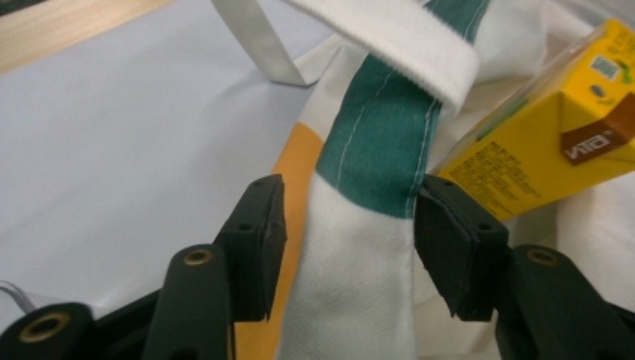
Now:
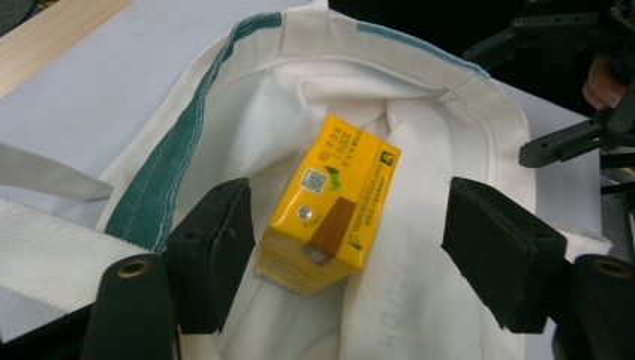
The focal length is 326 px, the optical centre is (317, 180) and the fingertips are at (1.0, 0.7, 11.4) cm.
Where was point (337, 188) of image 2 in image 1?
[628, 83]
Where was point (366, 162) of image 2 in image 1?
out of view
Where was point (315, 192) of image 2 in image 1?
[606, 78]
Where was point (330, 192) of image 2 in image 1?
[621, 84]
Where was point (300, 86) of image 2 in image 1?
[544, 8]
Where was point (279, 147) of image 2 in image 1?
[504, 63]
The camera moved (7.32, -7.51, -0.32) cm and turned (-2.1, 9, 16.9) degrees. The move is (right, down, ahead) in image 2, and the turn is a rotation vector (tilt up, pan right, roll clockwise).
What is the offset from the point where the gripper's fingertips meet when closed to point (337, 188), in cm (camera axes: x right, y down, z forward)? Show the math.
Match in image 1: (628, 83)
Lens distortion: small
With the camera's turn undone = (628, 83) rotated by (2.1, -9, -16.9) degrees = (510, 11)
Parallax in y = 11 - 188 = -177 px
Pixels from centre = 11 - 180 = -169 px
Depth = (focal length × move down - pixels from centre × move ahead) / parallax = (326 × (-7.51) - (-169) × (-0.32)) / (-177) = (-2448.26 - 54.08) / (-177) = -2502.34 / (-177) = 14.1 cm
Right of the camera = (x - centre x) × depth / focal length = (337 - 317) × 14.1 / 326 = 0.9 cm
Down from the camera = (y - centre y) × depth / focal length = (188 - 180) × 14.1 / 326 = 0.3 cm
Offset = (right, down, depth) - fingertips = (0.9, 0.3, 14.1) - (1.0, 0.7, 11.4) = (-0.1, -0.4, 2.7) cm
Is that point where the fingertips would close? no
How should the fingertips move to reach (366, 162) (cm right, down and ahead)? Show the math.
Match in image 1: out of view, so can't triangulate
Depth by eye ≈ 15.0 cm
Right of the camera = (x - centre x) × depth / focal length = (366 - 317) × 15.0 / 326 = 2.3 cm
Down from the camera = (y - centre y) × depth / focal length = (162 - 180) × 15.0 / 326 = -0.8 cm
Offset = (right, down, depth) - fingertips = (2.3, -0.8, 15.0) - (1.0, 0.7, 11.4) = (1.3, -1.5, 3.6) cm
Is that point where the fingertips would close? no
